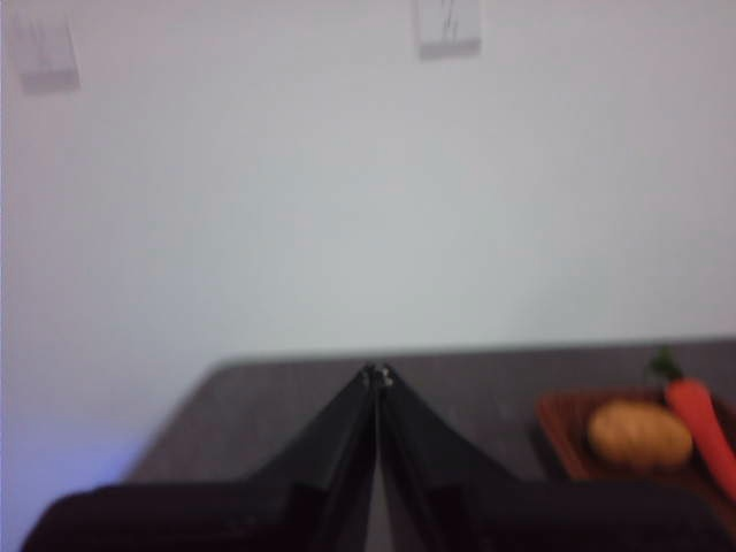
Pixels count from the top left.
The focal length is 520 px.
- Checking: how far is the surface at column 225, row 41 from my camera right now?
A. 1729 millimetres
B. 746 millimetres
C. 1136 millimetres
- B
- the depth at the surface at column 194, row 182?
A. 439 millimetres
B. 798 millimetres
- B
- What's the distance from my viewpoint to the surface at column 54, row 148?
A. 1372 millimetres
B. 793 millimetres
C. 458 millimetres
- B
- The surface at column 14, row 73 is how far from the camera?
A. 767 millimetres
B. 1170 millimetres
- A
- How much distance separates the camera from the surface at column 362, row 76?
A. 751 millimetres
B. 358 millimetres
C. 518 millimetres
- A
- The surface at column 61, row 324 is how far from the camera?
A. 611 millimetres
B. 861 millimetres
- B
- Quick check: how far is the surface at column 54, row 148 from the surface at column 225, row 41?
A. 310 millimetres
B. 545 millimetres
- A
